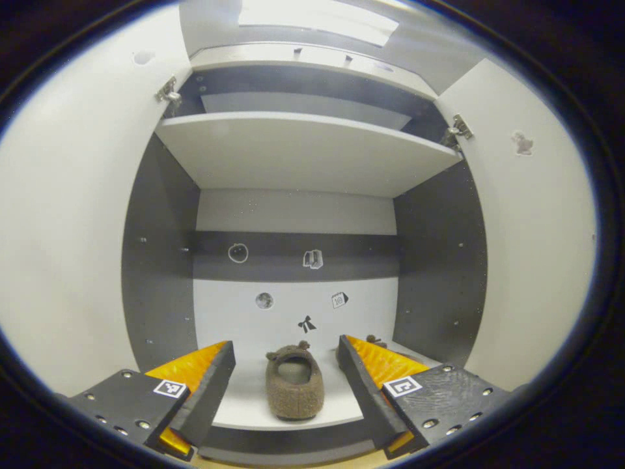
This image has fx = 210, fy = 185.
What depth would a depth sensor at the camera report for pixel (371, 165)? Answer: 379 mm
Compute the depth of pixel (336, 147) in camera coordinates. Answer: 321 mm
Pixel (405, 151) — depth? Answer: 318 mm
